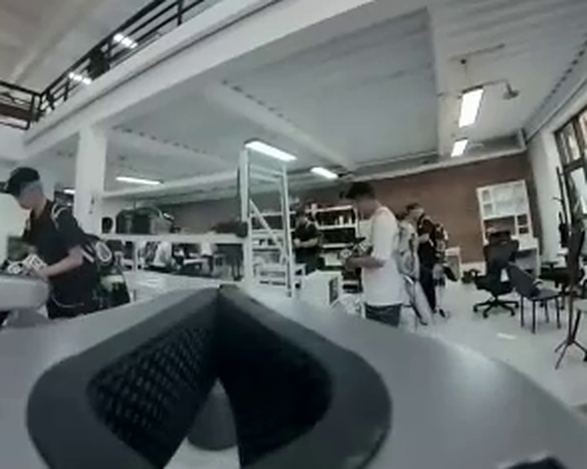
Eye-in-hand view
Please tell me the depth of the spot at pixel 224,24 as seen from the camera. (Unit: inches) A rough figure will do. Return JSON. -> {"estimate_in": 67}
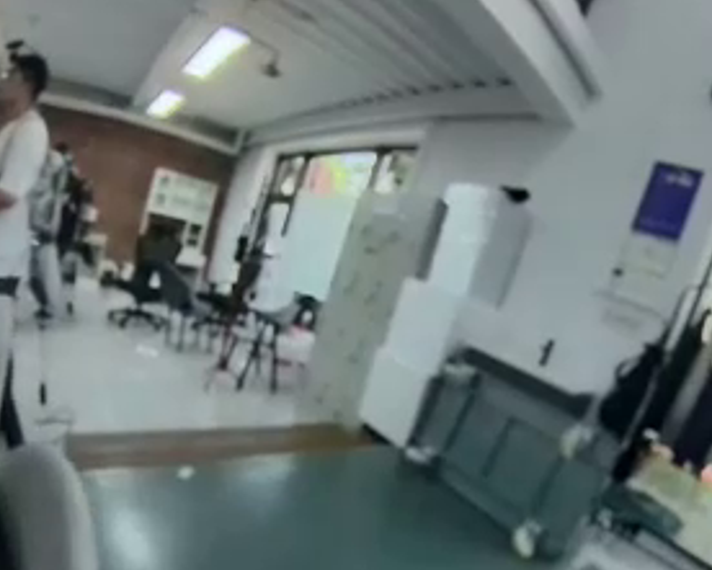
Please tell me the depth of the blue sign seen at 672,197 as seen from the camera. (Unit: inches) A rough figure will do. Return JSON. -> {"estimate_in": 70}
